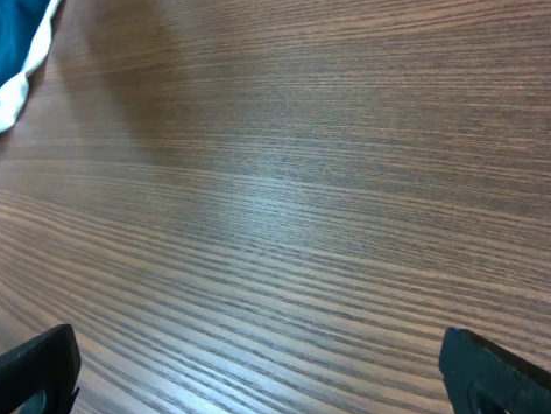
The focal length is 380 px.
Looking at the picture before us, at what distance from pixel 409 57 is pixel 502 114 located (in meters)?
0.054

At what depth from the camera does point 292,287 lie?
0.691 feet

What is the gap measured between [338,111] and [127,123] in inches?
7.07

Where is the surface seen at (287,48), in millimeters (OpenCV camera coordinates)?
(7, -97, 231)

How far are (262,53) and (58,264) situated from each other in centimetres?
25.1

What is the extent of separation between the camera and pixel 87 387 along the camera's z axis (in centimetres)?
28.8

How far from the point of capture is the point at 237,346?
0.224 m

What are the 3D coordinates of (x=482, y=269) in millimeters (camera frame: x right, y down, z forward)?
(90, 27, 166)

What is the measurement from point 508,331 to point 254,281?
0.419 ft

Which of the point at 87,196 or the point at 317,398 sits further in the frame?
the point at 87,196

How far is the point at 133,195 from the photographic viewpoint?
0.287 m

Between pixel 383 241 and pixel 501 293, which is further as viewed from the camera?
pixel 383 241

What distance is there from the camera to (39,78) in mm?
384

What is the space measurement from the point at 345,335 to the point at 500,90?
0.136 m

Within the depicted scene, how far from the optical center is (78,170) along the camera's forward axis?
0.328 m

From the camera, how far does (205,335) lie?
0.237 metres

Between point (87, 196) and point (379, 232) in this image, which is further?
point (87, 196)

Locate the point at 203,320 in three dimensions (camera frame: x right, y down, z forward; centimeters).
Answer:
(-4.6, 7.2, 23.9)

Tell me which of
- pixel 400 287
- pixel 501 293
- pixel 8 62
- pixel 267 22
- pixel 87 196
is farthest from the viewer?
pixel 8 62

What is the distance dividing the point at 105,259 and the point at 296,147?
0.595ft

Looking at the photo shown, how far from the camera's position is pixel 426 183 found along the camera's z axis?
7.14 inches

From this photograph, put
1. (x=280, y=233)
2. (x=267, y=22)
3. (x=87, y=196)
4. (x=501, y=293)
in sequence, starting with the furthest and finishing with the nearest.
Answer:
(x=87, y=196), (x=267, y=22), (x=280, y=233), (x=501, y=293)

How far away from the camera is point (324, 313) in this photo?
0.200 m
